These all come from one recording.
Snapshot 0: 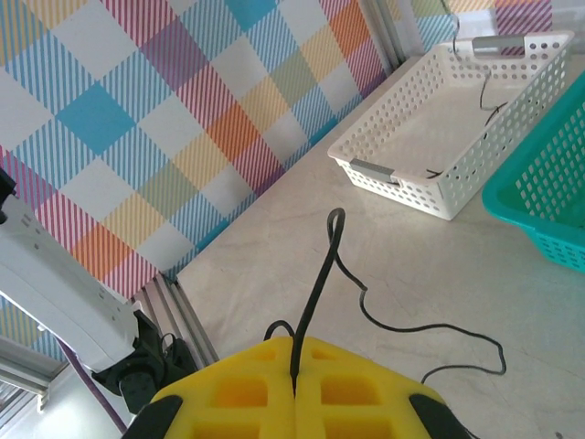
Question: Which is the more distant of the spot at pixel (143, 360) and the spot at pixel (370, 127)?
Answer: I'd go with the spot at pixel (370, 127).

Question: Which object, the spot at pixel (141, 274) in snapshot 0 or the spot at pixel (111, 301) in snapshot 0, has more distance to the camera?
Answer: It's the spot at pixel (141, 274) in snapshot 0.

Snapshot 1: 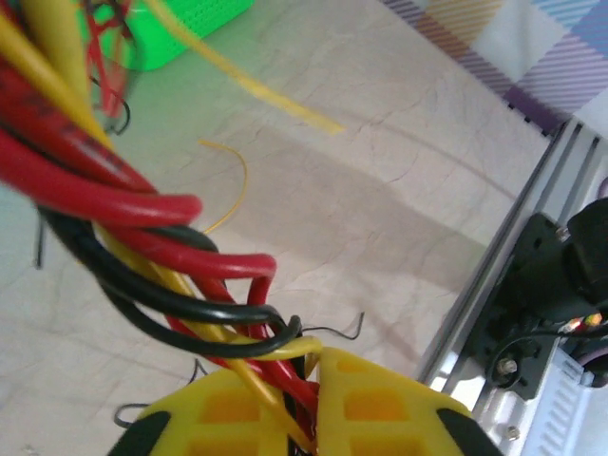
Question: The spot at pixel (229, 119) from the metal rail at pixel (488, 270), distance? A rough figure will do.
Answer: 29 cm or so.

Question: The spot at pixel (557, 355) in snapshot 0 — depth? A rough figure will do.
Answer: Roughly 31 cm from the viewpoint.

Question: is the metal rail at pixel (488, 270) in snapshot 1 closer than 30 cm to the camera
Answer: No.

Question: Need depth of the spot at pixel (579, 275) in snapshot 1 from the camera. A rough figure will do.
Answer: Somewhere near 28 cm.

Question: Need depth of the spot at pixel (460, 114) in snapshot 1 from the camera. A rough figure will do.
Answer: About 46 cm from the camera.

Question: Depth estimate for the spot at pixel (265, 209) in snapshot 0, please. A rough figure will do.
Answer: It's 70 cm away.

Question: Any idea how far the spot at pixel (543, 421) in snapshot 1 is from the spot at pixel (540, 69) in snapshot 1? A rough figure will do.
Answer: It's about 45 cm.

